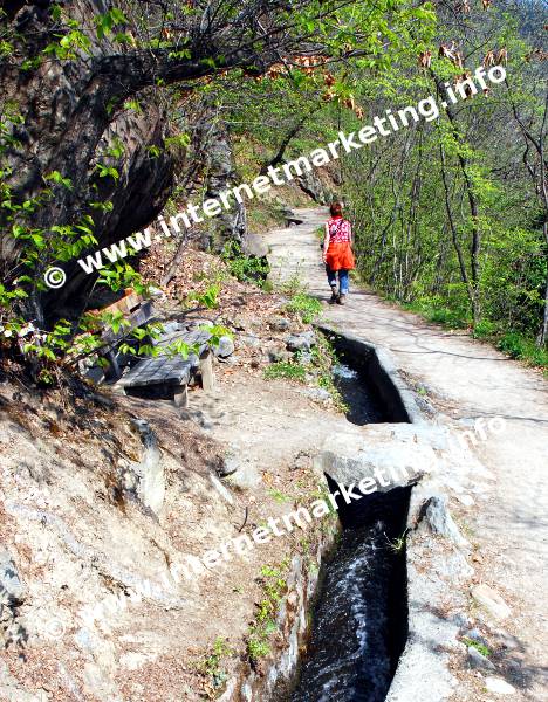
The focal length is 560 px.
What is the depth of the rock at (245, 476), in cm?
544.5
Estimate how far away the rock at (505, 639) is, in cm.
378.9
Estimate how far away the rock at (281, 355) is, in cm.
907.8
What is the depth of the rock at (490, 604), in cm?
412.1
